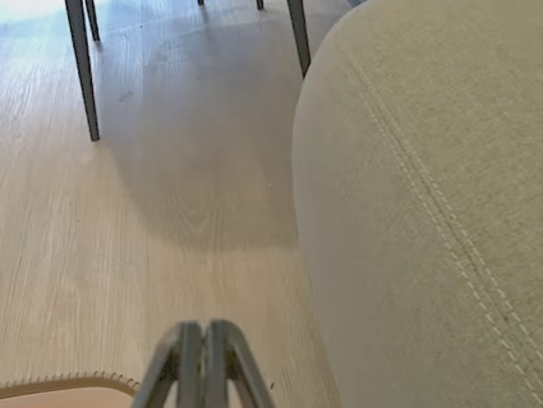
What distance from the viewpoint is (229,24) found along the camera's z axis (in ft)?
4.589

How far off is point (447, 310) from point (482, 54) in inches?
6.55

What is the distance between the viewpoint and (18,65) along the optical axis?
1.382 meters

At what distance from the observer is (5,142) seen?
3.633 feet

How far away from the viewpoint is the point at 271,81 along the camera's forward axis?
3.821ft

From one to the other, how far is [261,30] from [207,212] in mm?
612

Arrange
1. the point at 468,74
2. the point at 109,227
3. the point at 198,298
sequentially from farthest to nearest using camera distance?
the point at 109,227
the point at 198,298
the point at 468,74

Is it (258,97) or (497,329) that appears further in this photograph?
(258,97)

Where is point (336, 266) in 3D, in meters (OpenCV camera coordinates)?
(0.044, 0.044, 0.444)

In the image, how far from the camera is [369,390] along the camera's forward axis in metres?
0.394

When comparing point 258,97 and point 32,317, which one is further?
point 258,97

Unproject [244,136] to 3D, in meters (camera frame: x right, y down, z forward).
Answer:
(-0.045, -0.109, 1.023)

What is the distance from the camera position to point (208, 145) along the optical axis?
1.017 meters

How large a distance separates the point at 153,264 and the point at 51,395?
34.0 centimetres

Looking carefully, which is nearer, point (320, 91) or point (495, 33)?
point (495, 33)

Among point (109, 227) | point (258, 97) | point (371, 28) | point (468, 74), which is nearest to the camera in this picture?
point (468, 74)

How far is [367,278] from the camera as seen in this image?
39.0cm

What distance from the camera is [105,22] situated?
59.73 inches

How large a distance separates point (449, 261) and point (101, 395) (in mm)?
284

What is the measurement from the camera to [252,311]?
28.26 inches

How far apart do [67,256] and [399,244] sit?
59.1cm

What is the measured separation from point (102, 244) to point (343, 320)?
49.0 centimetres

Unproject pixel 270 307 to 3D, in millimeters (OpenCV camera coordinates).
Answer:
(-3, 118, 719)
